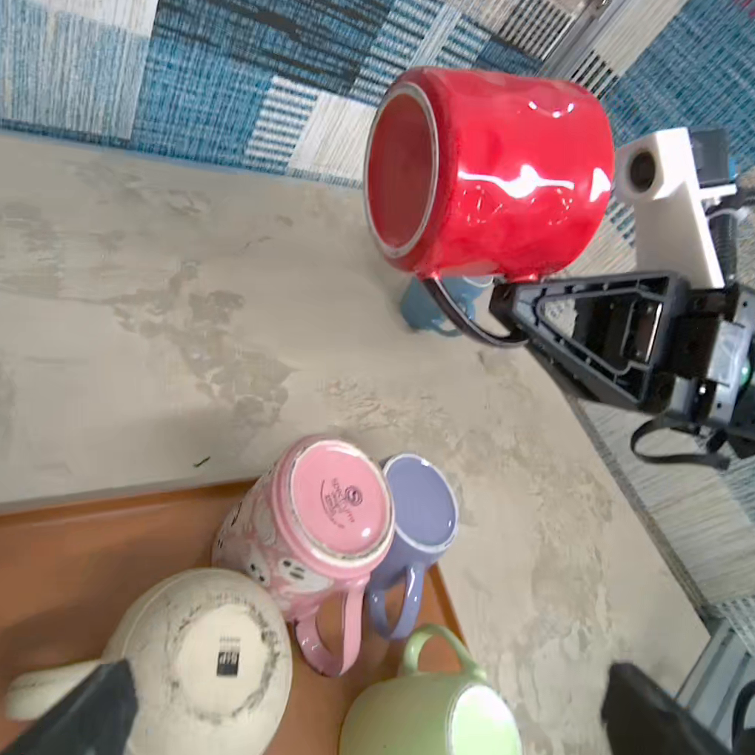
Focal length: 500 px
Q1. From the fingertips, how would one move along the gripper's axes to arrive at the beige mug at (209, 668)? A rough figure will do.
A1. Left: 76 millimeters, down: 148 millimeters and forward: 94 millimeters

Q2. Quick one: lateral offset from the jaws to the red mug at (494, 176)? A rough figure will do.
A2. Right: 52 millimeters

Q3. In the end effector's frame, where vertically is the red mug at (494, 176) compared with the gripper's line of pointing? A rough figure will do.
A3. Up: 59 millimeters

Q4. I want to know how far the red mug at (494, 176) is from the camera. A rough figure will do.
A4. 197 millimeters

